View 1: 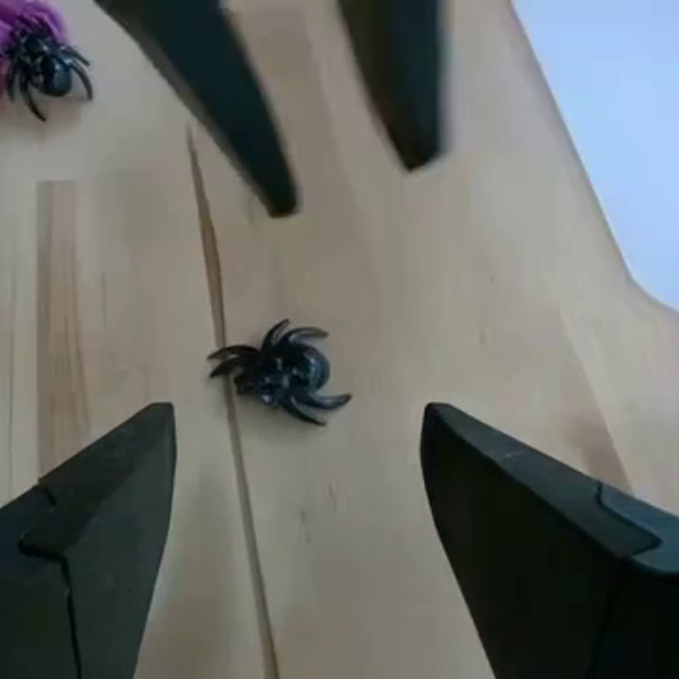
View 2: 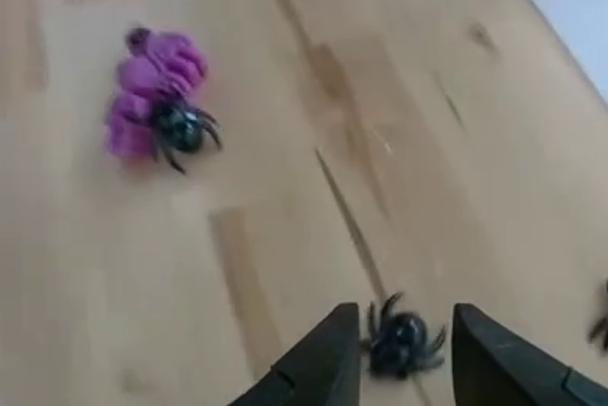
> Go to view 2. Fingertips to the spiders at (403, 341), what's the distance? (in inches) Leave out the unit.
1.7
